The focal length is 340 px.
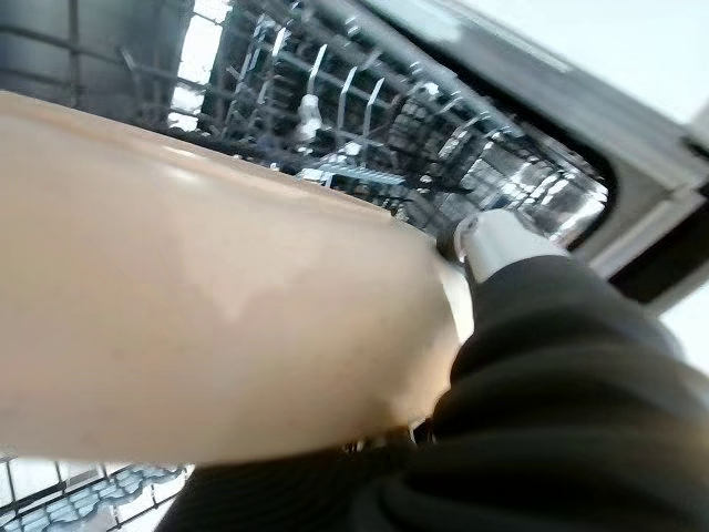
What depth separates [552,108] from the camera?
0.22 metres

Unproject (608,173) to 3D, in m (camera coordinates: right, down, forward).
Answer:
(0.165, -0.060, 0.212)

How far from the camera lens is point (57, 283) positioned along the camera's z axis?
0.206 ft

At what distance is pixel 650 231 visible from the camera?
0.639ft

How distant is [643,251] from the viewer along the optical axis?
198 mm

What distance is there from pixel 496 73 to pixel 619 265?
15.2cm

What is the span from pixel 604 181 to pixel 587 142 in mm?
27

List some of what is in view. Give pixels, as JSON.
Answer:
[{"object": "cream plate", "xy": [201, 300]}]

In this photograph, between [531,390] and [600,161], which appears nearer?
[531,390]

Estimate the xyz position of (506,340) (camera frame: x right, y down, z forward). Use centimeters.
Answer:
(2.9, 1.3, 6.0)

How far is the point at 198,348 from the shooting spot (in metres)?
0.07

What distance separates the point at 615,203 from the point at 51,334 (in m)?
0.27

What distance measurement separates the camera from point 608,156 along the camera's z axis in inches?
8.19

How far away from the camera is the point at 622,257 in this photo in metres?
0.20

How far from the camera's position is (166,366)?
67 millimetres

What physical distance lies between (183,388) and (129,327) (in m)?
0.02
